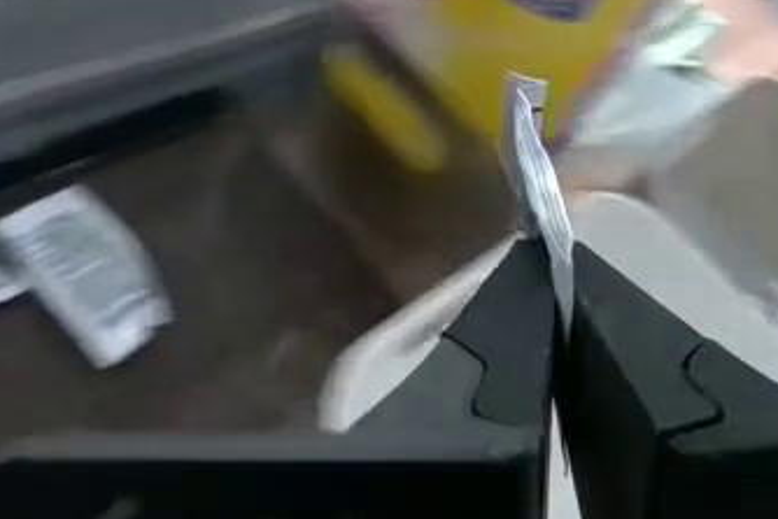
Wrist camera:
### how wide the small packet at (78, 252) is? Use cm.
Around 3.3 centimetres.

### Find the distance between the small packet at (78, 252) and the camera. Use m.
Around 0.236 metres.

